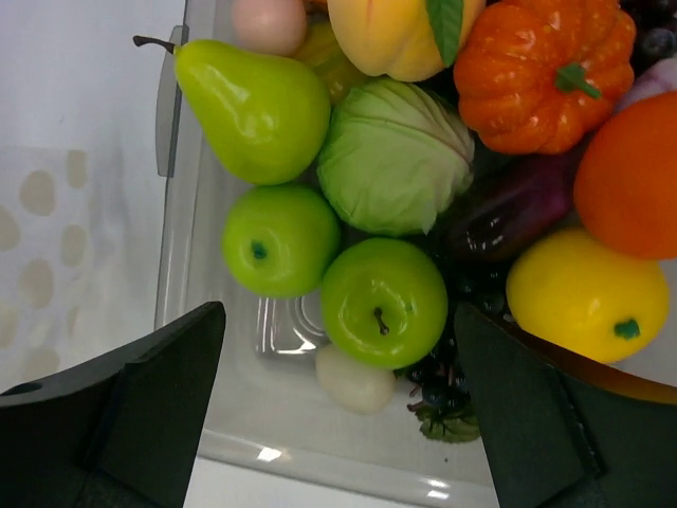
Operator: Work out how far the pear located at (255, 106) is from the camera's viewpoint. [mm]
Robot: 210mm.
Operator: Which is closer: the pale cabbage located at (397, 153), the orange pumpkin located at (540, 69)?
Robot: The orange pumpkin.
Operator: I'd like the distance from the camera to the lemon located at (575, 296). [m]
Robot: 0.213m.
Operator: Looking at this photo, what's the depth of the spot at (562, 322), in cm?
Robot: 21.8cm.
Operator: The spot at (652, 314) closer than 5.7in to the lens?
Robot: No.
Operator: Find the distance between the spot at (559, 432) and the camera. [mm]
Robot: 80mm.
